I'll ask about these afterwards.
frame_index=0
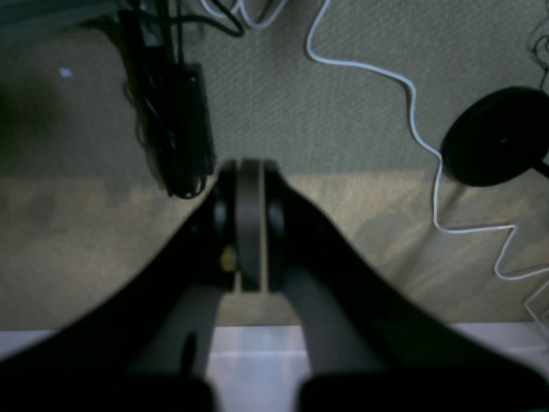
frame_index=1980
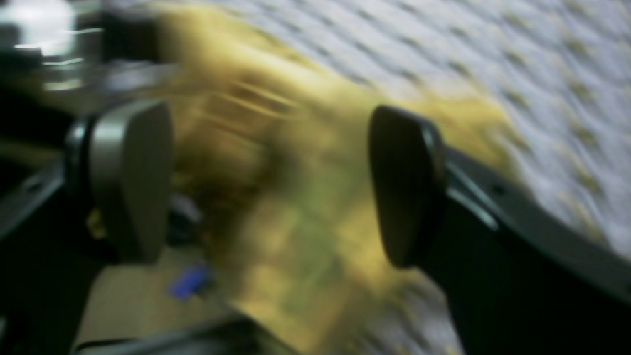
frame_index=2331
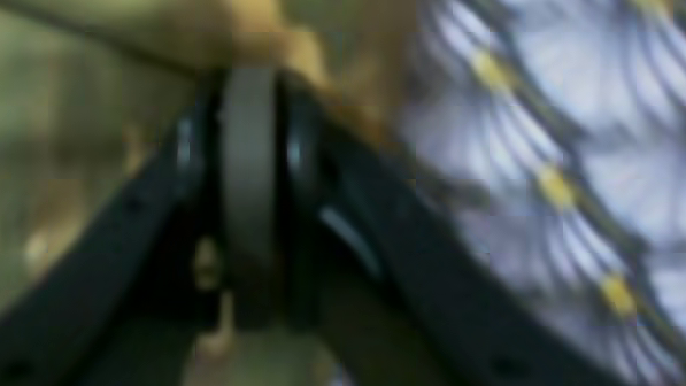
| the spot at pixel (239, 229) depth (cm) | 9.4 |
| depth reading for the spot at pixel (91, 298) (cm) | 6.6 |
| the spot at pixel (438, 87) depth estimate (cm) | 13.0 |
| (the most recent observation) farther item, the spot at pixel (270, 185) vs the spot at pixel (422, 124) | spot at pixel (422, 124) |
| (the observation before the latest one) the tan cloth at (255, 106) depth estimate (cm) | 17.6 |
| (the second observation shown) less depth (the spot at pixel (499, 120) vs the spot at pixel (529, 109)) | spot at pixel (499, 120) |
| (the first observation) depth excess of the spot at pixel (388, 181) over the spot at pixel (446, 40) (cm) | 16.6 |
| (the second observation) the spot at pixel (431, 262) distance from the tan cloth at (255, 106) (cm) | 11.3 |
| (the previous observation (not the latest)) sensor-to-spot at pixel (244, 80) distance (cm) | 16.8 |
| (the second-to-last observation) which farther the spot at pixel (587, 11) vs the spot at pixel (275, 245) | spot at pixel (587, 11) |
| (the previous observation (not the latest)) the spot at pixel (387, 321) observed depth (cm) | 24.1 |
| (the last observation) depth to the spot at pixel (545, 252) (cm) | 13.5 |
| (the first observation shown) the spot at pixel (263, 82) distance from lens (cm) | 57.1 |
